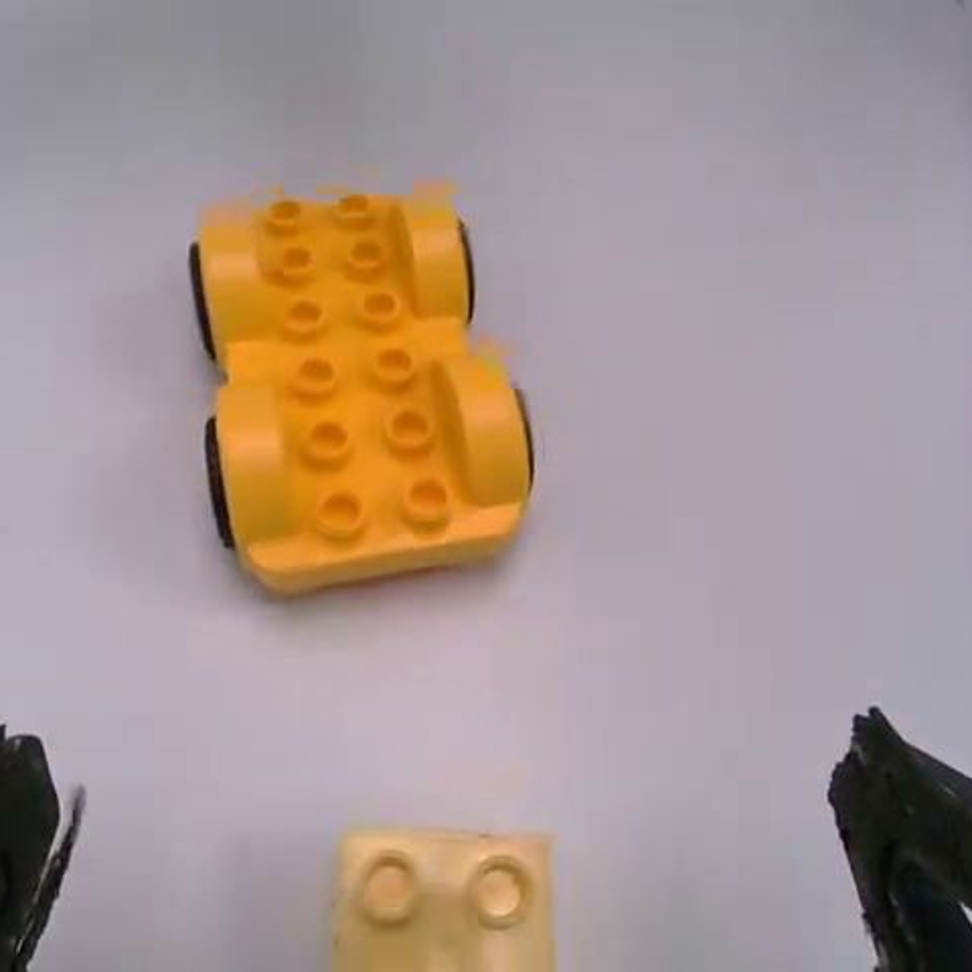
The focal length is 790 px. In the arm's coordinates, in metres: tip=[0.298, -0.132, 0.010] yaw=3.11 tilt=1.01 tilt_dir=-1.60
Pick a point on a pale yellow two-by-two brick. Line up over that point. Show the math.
Pale yellow two-by-two brick: pixel (442, 906)
Spot straight below the gripper: (435, 821)
Gap right in the picture ~ 0.000 m
Gap up in the picture ~ -0.012 m
Picture right, in the arm's axes = (cos(yaw), sin(yaw)) = (cos(3.11), sin(3.11)) = (-1.000, 0.032)
Picture up, in the arm's axes = (-sin(yaw), cos(yaw)) = (-0.032, -1.000)
Move = gap right * picture right + gap up * picture up = 0.000 * (-1.000, 0.032) + (-0.012) * (-0.032, -1.000) = (0.000, 0.012) m
New position = tip + move = (0.298, -0.132) + (0.000, 0.012) = (0.298, -0.120) m
Length of the move = sqrt(0.000**2 + 0.012**2) = 0.012 m
Lined up before the move (within 0.02 m)? 0.012 < 0.02, so yes
